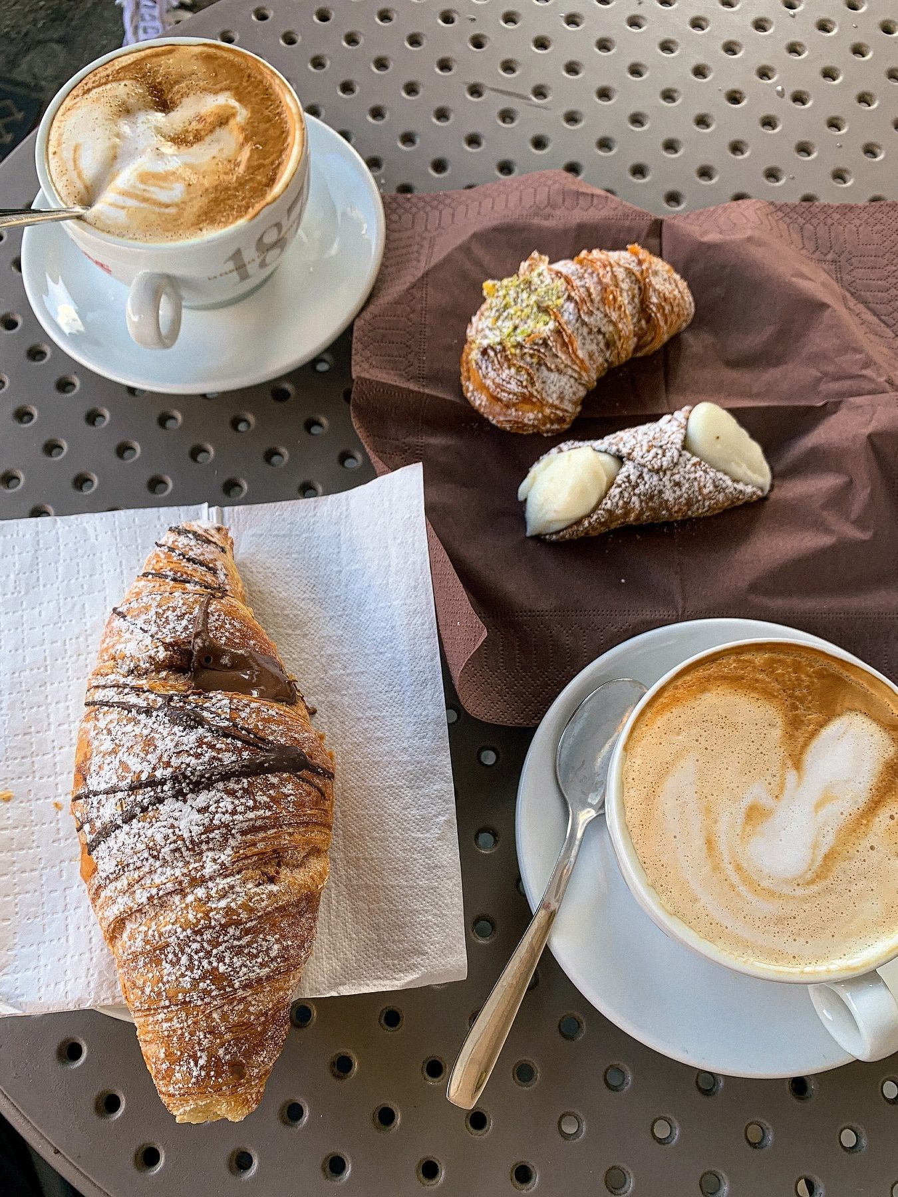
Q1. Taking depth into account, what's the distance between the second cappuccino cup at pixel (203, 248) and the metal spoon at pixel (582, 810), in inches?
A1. A straight line from the second cappuccino cup at pixel (203, 248) to the metal spoon at pixel (582, 810) would be 9 inches long.

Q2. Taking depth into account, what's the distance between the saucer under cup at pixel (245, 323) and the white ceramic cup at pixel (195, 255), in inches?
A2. A straight line from the saucer under cup at pixel (245, 323) to the white ceramic cup at pixel (195, 255) would be 2 inches long.

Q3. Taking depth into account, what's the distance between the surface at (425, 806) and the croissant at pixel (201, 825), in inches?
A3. A straight line from the surface at (425, 806) to the croissant at pixel (201, 825) would be 3 inches long.

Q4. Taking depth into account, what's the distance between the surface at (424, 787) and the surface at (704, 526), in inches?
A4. A straight line from the surface at (424, 787) to the surface at (704, 526) would be 6 inches long.

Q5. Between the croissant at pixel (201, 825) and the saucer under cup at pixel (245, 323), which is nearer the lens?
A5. Of the saucer under cup at pixel (245, 323) and the croissant at pixel (201, 825), nearest the camera position is the croissant.

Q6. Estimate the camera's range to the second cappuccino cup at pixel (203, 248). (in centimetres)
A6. The second cappuccino cup at pixel (203, 248) lies at roughly 42 centimetres from the camera.

